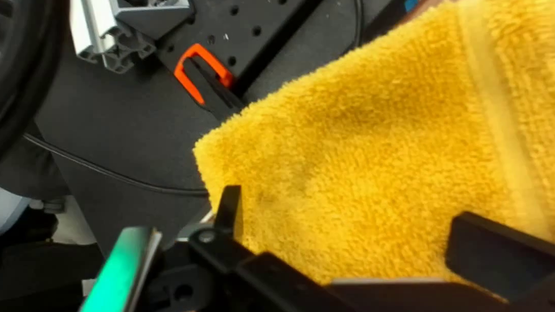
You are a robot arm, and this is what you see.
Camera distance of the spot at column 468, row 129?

139 mm

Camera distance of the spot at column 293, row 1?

239 mm

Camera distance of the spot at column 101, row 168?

297 mm

